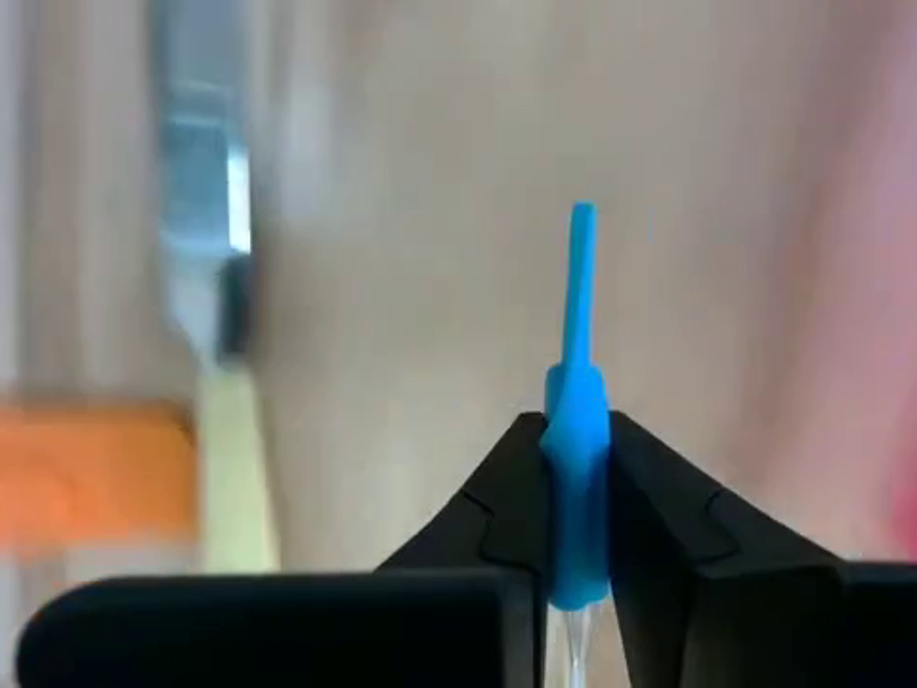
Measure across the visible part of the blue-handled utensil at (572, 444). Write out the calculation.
Real span ≈ 1.1 cm
Opposite edges: (541, 444), (610, 444)
Apparent span = 610 − 541 = 69 px
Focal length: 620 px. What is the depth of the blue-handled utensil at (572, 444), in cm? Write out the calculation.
Depth = focal length × real span / apparent span = 620 × 1.1 / 69 = 9.9 cm
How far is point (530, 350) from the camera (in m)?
0.145
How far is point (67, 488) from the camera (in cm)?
13.0
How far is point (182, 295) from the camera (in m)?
0.128
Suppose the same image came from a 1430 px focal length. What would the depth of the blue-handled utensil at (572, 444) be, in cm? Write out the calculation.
Depth = focal length × real span / apparent span = 1430 × 1.1 / 69 = 22.8 cm
